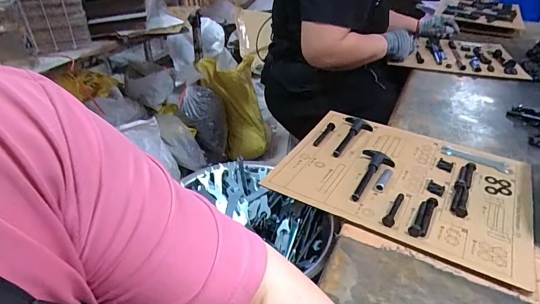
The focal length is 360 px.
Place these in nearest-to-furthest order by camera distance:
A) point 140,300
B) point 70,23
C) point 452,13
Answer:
point 140,300, point 70,23, point 452,13

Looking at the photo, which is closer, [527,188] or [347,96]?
[527,188]

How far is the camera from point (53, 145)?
17.9cm

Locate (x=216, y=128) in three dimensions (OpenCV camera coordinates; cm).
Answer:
(-26.7, -11.9, 180.2)

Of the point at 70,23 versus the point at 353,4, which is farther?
the point at 70,23

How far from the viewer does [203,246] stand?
0.776 feet

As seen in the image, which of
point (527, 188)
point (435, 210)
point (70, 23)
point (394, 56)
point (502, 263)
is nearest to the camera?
point (502, 263)

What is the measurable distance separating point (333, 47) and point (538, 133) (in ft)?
1.605

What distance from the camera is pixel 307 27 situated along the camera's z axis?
956mm

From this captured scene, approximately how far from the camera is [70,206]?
17.8 centimetres

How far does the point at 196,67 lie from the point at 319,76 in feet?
3.474

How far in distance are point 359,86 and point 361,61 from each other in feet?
0.297

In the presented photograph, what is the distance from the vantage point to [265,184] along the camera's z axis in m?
0.584

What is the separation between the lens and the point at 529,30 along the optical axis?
126.1cm

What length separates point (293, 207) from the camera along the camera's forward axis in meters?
0.736

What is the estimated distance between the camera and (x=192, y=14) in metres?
1.740

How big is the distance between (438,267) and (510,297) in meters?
0.081

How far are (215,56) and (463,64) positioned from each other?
1184mm

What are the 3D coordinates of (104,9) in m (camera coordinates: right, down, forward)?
(-0.602, -0.519, 1.320)

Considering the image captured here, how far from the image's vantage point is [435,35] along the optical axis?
1.265 metres

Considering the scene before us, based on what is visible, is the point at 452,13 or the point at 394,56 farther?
the point at 452,13

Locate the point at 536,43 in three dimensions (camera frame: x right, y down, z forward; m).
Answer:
(0.914, -0.374, 1.246)

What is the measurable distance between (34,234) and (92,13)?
137.4cm
